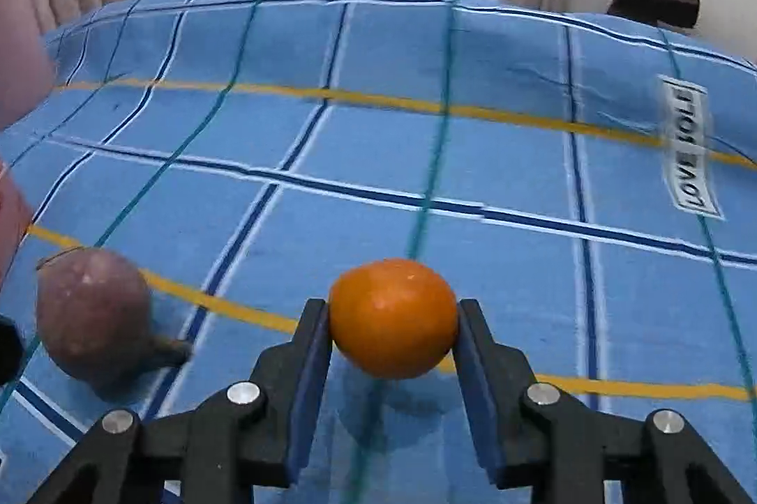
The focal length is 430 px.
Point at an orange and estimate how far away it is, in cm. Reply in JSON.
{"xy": [393, 318], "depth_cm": 10.4}
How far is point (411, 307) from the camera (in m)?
0.105
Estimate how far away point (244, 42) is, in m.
0.297
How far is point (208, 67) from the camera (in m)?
0.301
